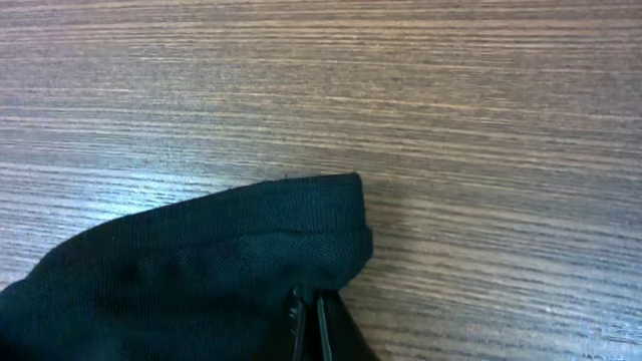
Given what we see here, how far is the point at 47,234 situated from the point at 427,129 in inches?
5.64

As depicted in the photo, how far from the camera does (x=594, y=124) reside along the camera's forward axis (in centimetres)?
10.0

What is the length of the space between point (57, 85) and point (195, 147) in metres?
0.073

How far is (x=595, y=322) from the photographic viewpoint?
88mm

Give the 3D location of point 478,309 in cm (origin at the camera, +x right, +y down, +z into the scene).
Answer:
(4.6, 3.8, 9.3)

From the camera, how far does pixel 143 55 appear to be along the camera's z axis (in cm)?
13.3

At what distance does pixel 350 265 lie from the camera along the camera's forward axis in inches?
3.84

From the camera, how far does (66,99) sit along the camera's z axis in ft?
0.440

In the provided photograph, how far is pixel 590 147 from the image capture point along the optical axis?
0.323 ft

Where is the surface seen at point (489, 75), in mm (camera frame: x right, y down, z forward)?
(57, -35, 108)

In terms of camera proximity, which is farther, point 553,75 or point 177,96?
point 177,96

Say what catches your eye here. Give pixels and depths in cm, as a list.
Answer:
- black cloth (201, 266): 10.6 cm

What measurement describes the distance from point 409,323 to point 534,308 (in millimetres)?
35

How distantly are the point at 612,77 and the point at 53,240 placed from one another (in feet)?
0.657

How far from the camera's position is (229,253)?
0.105 meters

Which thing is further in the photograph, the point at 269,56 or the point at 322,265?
the point at 269,56

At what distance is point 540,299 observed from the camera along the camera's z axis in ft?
0.300

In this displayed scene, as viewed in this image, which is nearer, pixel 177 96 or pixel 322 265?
pixel 322 265
